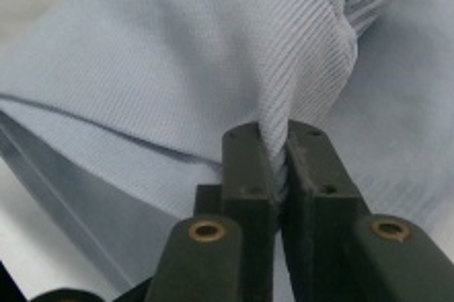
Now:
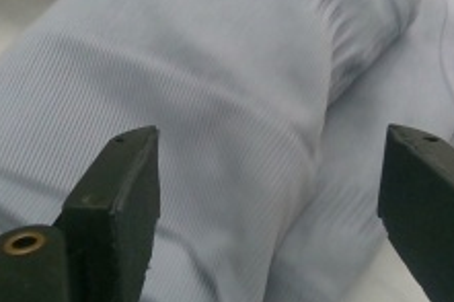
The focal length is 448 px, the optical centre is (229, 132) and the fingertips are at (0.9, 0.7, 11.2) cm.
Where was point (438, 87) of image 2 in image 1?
out of view
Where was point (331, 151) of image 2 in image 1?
[375, 146]
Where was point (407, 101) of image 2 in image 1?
out of view
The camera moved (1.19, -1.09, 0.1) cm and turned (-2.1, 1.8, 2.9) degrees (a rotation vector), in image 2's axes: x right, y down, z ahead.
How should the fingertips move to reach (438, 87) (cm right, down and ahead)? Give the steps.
Same point in image 1: out of view, so can't triangulate
Depth ≈ 19.1 cm
Right of the camera = (x - centre x) * depth / focal length = (438 - 229) * 19.1 / 448 = 8.9 cm
Down from the camera = (y - centre y) * depth / focal length = (87 - 132) * 19.1 / 448 = -1.9 cm
Offset = (right, down, depth) - fingertips = (8.9, -1.9, 19.1) - (0.9, 0.7, 11.2) = (8.0, -2.6, 7.9) cm
Is that point where the fingertips would close? no
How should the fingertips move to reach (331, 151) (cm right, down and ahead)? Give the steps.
Same point in image 1: (375, 146)
Lens distortion: small
Corrected for the turn = (375, 146) rotated by (2.1, -1.8, -2.9) degrees = (360, 123)
Parallax in x = 360 - 331 = 29 px
Pixels from centre = 360 - 229 = 131 px
Depth = (focal length * move right - pixels from centre * move ahead) / parallax = (448 * 1.19 - 131 * 0.1) / 29 = (533.12 - 13.1) / 29 = 520.02 / 29 = 17.9 cm
Right of the camera = (x - centre x) * depth / focal length = (331 - 229) * 17.9 / 448 = 4.1 cm
Down from the camera = (y - centre y) * depth / focal length = (151 - 132) * 17.9 / 448 = 0.8 cm
Offset = (right, down, depth) - fingertips = (4.1, 0.8, 17.9) - (0.9, 0.7, 11.2) = (3.2, 0.1, 6.7) cm
Is that point where the fingertips would close? no
